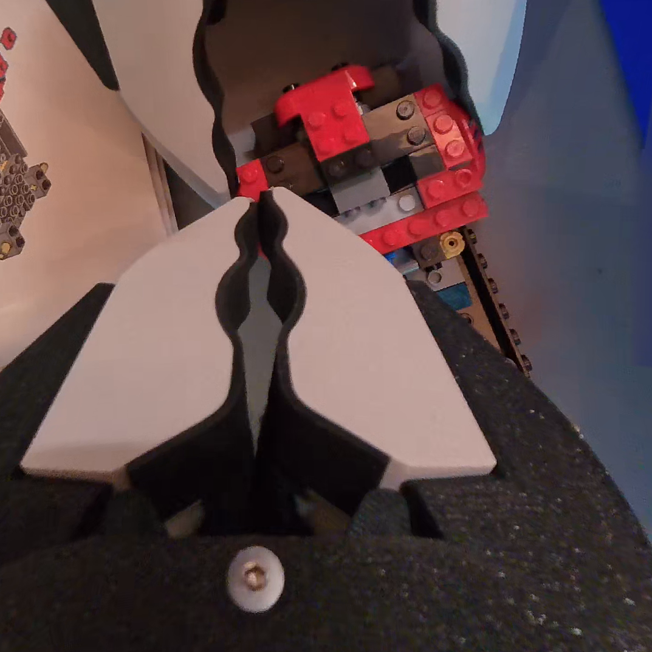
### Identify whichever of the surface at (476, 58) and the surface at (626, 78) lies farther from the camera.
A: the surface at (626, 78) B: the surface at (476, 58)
A

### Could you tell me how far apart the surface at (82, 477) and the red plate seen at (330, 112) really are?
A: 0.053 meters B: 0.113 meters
B

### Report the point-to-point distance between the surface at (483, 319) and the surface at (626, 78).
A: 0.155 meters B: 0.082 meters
B

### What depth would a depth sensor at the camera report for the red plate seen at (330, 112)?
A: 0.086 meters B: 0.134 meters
B

